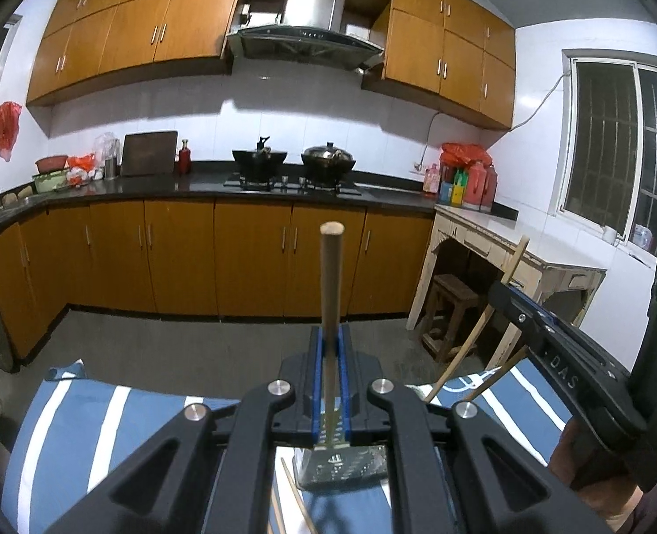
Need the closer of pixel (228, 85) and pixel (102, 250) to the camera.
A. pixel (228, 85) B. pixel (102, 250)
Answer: B
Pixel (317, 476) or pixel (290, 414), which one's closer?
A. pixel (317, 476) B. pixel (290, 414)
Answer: B
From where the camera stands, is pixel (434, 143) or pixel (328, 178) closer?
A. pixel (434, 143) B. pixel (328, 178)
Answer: B
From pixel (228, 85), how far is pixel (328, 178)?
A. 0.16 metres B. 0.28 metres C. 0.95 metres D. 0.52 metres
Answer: C
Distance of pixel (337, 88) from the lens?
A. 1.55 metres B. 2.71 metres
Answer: A
